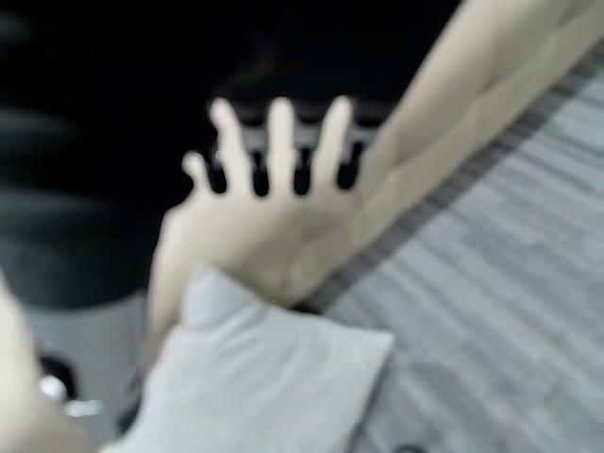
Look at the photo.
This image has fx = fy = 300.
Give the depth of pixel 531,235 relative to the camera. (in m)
0.545m
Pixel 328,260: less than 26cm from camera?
no
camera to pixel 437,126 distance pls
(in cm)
43.0cm
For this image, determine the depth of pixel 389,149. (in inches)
15.9in
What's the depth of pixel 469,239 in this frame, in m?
0.573m
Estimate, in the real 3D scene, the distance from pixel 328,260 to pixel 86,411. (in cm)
43.5cm
